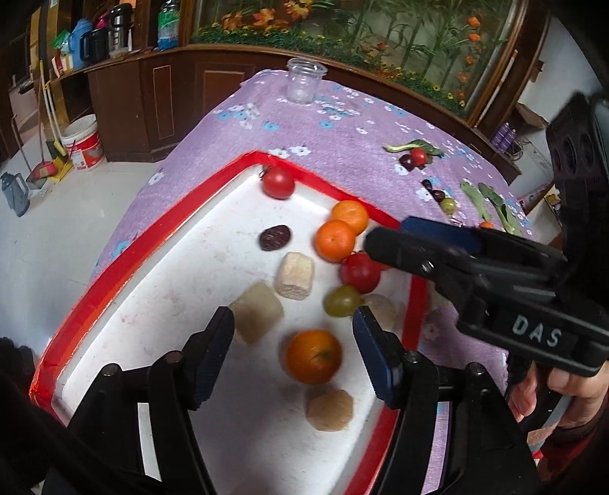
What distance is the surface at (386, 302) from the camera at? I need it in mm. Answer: I'd estimate 163 mm.
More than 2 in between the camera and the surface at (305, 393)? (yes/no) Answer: yes
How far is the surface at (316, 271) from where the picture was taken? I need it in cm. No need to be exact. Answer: The depth is 19 cm.
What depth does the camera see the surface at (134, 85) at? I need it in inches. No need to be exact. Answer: About 31 in.
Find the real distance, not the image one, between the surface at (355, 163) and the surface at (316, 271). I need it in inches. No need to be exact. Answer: About 7 in, straight-line.
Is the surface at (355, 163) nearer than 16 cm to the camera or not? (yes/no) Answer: no
